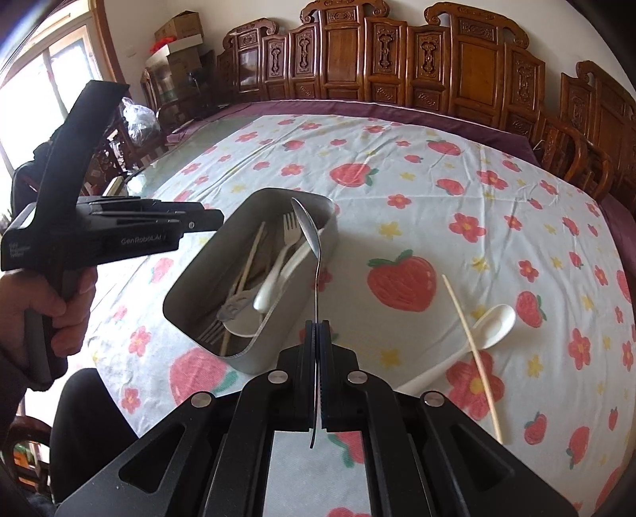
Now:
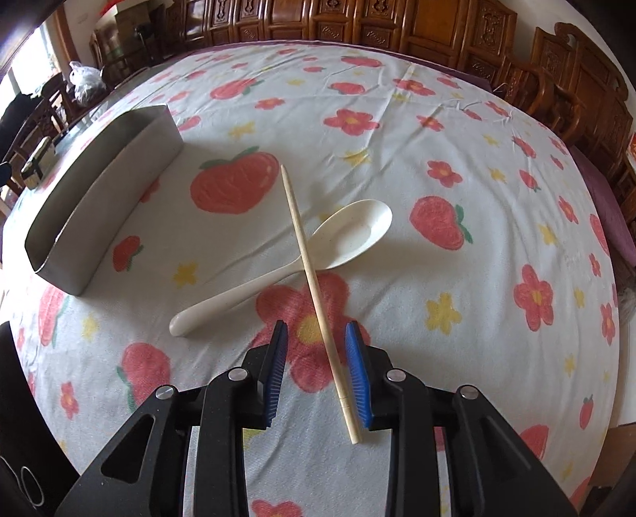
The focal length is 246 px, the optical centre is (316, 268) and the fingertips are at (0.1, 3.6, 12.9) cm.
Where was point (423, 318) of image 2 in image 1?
[526, 371]
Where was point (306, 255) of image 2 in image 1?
[473, 341]
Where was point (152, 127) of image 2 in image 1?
[329, 225]
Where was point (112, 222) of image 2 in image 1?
[295, 310]
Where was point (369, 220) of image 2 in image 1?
[501, 317]
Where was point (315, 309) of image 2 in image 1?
[480, 374]
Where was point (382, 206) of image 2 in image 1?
[509, 309]
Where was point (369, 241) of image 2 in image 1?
[502, 330]
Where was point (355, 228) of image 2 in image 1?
[493, 322]
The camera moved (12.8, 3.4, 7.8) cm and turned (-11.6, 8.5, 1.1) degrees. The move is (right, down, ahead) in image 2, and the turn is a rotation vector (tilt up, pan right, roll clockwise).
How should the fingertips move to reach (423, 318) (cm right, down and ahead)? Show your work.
In image 1: (526, 371)
Lens distortion: too large to triangulate
Estimated depth ≈ 13.7 cm
Right of the camera ≈ 6.5 cm
Down from the camera ≈ 3.1 cm
Offset = (right, down, depth) - fingertips = (6.5, 3.1, 13.7) - (0.1, 3.6, 12.9) = (6.4, -0.5, 0.8) cm
Between the fingers? no
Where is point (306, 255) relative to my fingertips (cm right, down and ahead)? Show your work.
In image 1: (473, 341)
Lens distortion: too large to triangulate
Estimated depth ≈ 14.9 cm
Right of the camera = (x - centre x) * depth / focal length = (306 - 316) * 14.9 / 246 = -0.6 cm
Down from the camera = (y - centre y) * depth / focal length = (255 - 268) * 14.9 / 246 = -0.8 cm
Offset = (right, down, depth) - fingertips = (-0.6, -0.8, 14.9) - (0.1, 3.6, 12.9) = (-0.7, -4.4, 2.0) cm
Between the fingers? no
